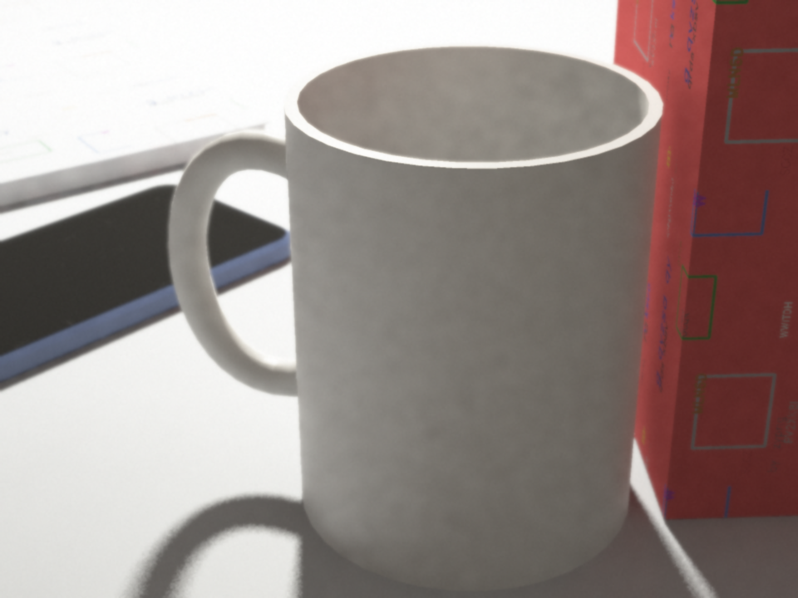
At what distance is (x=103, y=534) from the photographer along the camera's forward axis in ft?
1.127

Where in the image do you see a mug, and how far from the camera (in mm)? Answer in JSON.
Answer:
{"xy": [451, 301], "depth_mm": 288}

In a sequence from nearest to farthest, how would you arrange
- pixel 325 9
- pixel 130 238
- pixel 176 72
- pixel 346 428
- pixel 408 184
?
pixel 408 184 < pixel 346 428 < pixel 130 238 < pixel 176 72 < pixel 325 9

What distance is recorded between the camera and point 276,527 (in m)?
0.345

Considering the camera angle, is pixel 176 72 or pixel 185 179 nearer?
pixel 185 179

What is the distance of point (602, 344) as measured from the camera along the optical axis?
304mm

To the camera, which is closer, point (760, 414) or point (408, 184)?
point (408, 184)

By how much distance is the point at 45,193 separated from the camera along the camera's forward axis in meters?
0.534

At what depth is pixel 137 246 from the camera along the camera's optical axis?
476 mm

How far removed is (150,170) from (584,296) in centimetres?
30.2

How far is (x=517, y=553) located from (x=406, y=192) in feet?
0.310

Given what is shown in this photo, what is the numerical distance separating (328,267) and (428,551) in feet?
0.237

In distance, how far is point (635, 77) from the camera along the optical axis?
1.061ft

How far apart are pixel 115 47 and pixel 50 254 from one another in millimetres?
231

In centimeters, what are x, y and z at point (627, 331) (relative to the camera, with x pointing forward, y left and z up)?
(31.2, -5.2, -0.7)

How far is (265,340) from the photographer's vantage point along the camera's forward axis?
432 millimetres

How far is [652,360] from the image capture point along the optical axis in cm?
35.4

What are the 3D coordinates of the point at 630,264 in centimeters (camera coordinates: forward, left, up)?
(30.3, -5.1, 0.8)
